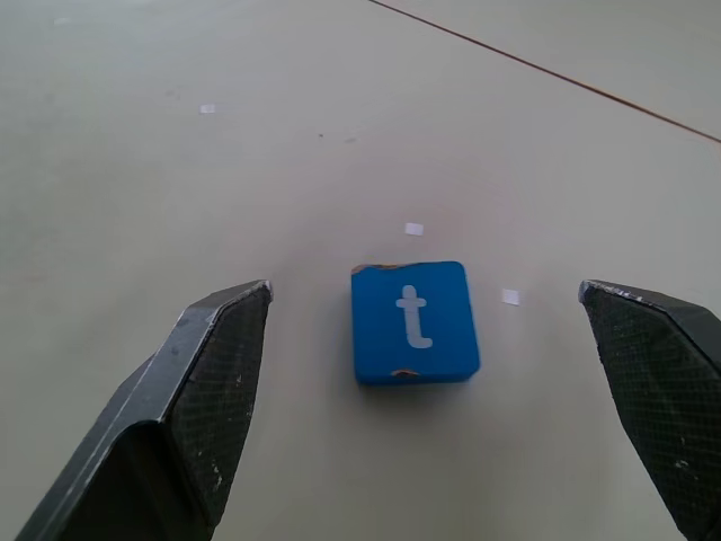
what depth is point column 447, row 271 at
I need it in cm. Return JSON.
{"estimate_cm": 11.4}

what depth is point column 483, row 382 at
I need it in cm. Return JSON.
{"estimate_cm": 10.9}

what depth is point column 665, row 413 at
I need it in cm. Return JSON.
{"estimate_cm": 7.2}

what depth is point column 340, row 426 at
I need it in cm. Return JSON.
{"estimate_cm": 10.3}

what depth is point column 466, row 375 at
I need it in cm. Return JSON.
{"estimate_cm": 10.1}

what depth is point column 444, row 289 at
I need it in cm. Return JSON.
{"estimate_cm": 11.1}

